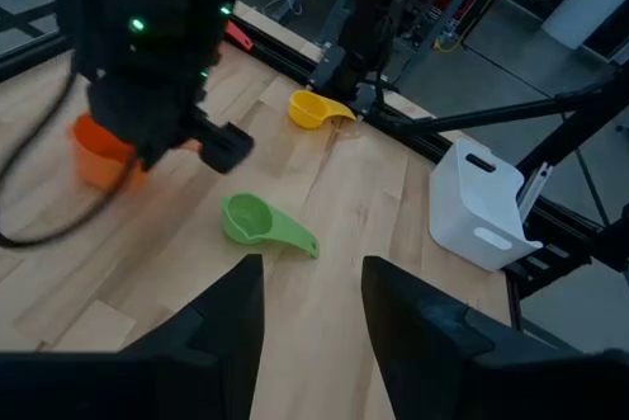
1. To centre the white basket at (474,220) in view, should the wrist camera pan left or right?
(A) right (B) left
(A)
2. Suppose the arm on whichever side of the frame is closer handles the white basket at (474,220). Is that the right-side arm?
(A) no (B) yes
(B)
